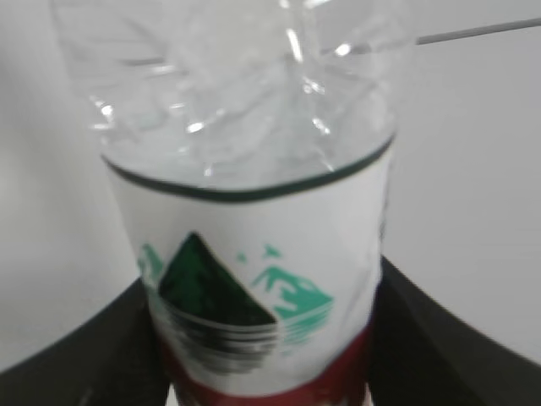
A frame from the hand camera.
- camera range to the spot at column 107, row 317: 0.083 meters
- distance from camera to the spot at column 23, row 38: 0.218 meters
- the spot at column 11, row 275–the spot at column 157, row 300 distance: 0.154 meters
- farther item, the spot at column 2, row 233 vs the spot at column 157, row 300: the spot at column 2, row 233
- estimated depth of the spot at column 11, row 275: 0.203 meters
- the spot at column 96, row 254 range from camera: 0.257 meters
